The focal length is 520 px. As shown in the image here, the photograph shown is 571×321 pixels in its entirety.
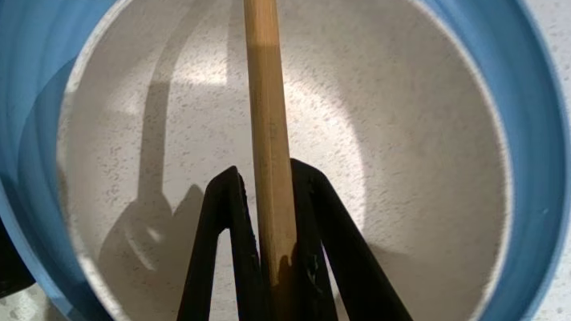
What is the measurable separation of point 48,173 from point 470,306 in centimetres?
13.0

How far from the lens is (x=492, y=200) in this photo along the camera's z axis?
164 mm

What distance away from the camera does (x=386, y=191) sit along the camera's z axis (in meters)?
0.186

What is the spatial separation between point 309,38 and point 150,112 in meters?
0.061

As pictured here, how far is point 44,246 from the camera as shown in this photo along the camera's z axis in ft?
0.445

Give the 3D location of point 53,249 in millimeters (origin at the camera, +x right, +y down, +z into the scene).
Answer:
(-66, 25, 138)

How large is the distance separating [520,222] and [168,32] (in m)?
0.139

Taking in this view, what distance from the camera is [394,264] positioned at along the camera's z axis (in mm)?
176

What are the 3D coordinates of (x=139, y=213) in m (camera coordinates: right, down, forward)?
(-0.048, 0.017, 0.163)

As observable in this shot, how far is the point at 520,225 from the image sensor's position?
0.191m

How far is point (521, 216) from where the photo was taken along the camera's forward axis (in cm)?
19.3

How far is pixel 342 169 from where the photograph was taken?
190 mm

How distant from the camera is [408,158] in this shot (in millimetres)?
184

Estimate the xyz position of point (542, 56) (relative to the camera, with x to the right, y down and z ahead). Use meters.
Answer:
(0.093, -0.038, 0.203)

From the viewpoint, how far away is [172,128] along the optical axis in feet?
0.573
